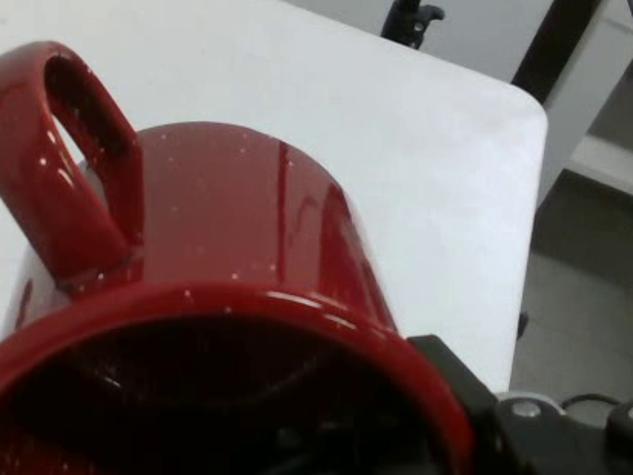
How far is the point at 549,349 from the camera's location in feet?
3.975

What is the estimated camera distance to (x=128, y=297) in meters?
0.127

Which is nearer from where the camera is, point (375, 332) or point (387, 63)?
point (375, 332)

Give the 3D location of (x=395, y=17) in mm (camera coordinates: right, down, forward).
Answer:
(64, -180, 781)

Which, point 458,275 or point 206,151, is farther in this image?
point 458,275

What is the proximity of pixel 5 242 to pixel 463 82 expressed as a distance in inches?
12.58

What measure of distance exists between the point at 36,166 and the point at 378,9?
3.101ft

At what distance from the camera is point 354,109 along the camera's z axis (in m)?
0.571

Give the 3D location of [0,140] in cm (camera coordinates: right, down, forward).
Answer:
(-4.5, -1.4, 13.2)

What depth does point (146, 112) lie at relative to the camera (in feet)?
1.714

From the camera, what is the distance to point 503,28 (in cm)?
104.0

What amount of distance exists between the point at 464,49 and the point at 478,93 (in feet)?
1.536

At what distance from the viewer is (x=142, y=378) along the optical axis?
0.736 feet

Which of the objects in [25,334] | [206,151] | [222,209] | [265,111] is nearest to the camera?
[25,334]

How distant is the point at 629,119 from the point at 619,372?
322 millimetres

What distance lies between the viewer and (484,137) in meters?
0.586

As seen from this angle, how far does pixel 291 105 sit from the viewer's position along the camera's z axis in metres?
0.559

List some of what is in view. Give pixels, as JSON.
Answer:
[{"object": "mug", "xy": [209, 372]}]
